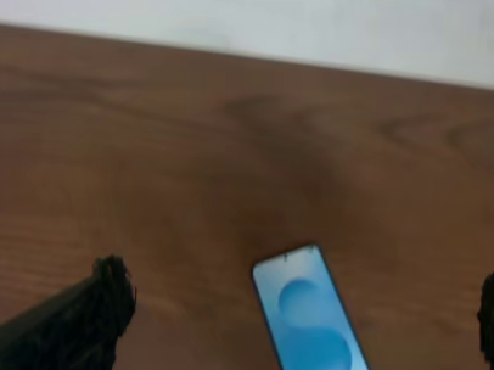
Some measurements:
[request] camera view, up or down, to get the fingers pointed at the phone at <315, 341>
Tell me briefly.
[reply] Down, as the camera sees it.
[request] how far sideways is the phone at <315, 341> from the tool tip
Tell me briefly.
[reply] For the phone at <315, 341>: 0.9 cm right.
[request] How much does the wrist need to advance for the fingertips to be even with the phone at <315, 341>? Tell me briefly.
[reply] About 18.2 cm.
